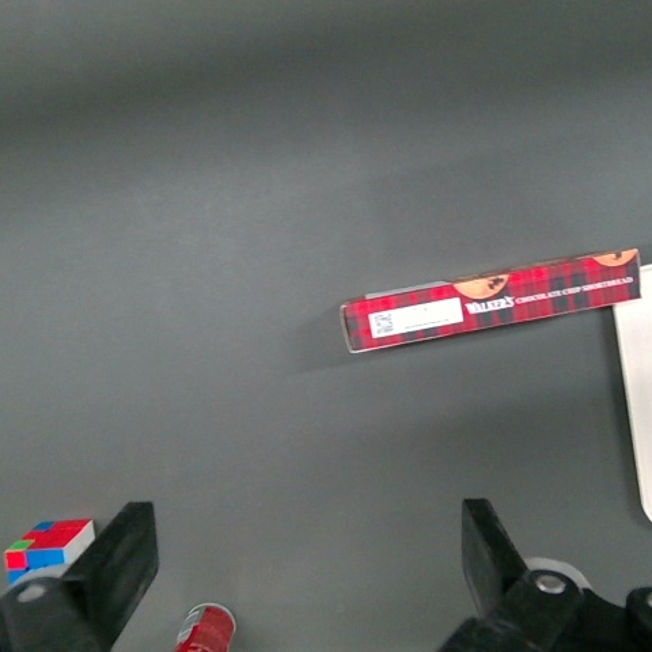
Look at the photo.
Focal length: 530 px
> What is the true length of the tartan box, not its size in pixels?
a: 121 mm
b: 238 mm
b
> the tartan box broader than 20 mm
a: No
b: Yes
b
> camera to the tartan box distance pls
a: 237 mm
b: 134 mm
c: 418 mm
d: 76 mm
c
